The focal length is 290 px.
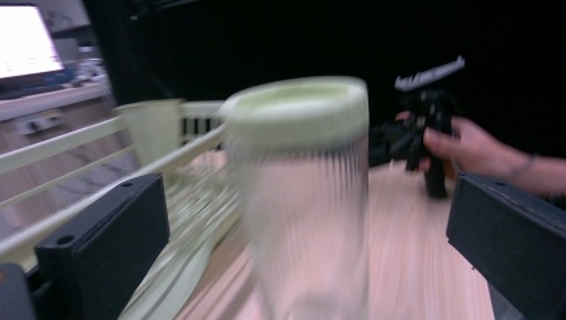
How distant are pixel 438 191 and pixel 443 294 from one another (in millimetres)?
145

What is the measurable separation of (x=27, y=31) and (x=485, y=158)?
211.6 cm

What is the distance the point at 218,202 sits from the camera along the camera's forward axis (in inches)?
15.09

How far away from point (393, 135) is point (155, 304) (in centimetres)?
32.3

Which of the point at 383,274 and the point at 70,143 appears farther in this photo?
the point at 70,143

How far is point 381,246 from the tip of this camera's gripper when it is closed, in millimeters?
236

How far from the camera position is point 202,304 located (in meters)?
0.292

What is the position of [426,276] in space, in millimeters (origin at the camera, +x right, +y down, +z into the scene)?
(134, 109, 265)

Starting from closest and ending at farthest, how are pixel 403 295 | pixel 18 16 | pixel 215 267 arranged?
pixel 403 295
pixel 215 267
pixel 18 16

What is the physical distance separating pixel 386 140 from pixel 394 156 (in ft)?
0.072

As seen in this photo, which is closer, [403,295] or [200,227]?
[403,295]

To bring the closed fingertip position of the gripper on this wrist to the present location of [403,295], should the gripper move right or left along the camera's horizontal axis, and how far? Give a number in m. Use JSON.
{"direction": "right", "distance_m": 0.097}

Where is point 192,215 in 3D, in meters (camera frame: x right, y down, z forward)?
(-0.110, 0.070, 0.359)

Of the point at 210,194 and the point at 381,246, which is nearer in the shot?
the point at 381,246

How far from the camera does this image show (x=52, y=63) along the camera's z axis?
1.633 metres

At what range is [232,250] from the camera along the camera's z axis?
0.355 meters

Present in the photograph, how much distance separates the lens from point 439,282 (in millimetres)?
258

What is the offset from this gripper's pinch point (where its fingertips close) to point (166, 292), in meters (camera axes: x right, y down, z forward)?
(-0.129, 0.130, 0.181)

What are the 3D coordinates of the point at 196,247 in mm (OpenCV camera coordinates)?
(-97, 101, 331)

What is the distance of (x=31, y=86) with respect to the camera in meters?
1.565

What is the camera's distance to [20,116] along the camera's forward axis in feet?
4.242

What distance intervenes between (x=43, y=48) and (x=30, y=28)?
10.4 cm

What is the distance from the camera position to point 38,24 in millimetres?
1570

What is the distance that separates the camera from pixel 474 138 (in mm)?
331

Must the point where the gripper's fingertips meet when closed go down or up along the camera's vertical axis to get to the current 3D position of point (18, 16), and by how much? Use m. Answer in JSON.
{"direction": "up", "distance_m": 0.755}

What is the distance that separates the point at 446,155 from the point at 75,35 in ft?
6.949

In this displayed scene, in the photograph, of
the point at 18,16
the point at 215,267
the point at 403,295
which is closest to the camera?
the point at 403,295
